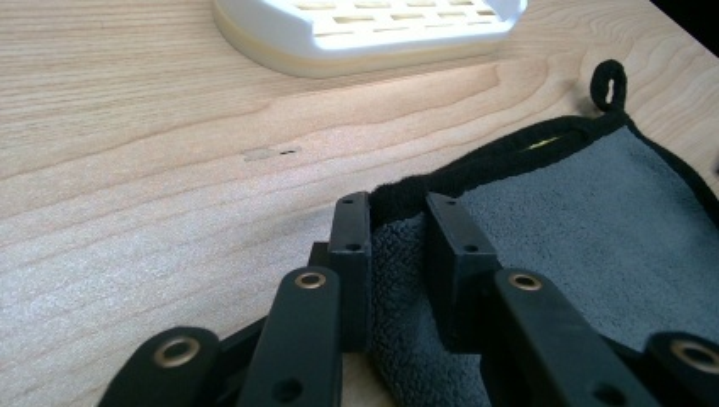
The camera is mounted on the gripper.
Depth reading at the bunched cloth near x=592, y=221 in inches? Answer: The distance from the camera to the bunched cloth near x=592, y=221 is 5.8 in.
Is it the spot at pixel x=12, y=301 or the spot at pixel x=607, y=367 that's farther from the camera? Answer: Between the spot at pixel x=607, y=367 and the spot at pixel x=12, y=301, the one that lies farther from the camera is the spot at pixel x=12, y=301.
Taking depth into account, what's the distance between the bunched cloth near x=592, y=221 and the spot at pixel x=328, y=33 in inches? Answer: The distance separating the bunched cloth near x=592, y=221 and the spot at pixel x=328, y=33 is roughly 5.1 in.
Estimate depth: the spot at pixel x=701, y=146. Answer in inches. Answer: The spot at pixel x=701, y=146 appears at a camera distance of 9.5 in.
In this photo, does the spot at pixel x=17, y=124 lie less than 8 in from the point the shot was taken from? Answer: Yes.
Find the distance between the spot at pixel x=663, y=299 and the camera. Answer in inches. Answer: The range from the camera to the spot at pixel x=663, y=299 is 5.2 in.
